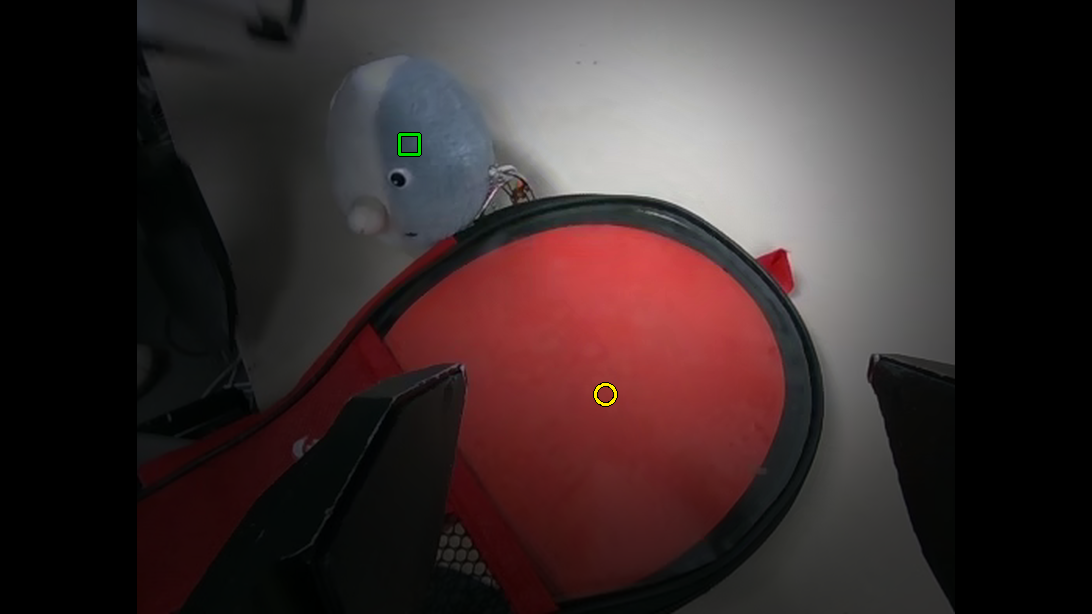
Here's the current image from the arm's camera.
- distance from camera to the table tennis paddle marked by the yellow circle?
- Around 23.5 centimetres.
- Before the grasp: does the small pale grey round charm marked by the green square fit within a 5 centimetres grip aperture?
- Nope
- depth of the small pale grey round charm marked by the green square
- Its depth is about 23.5 centimetres.
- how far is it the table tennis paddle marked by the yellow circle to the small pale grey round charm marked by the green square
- Just about 12.2 centimetres.
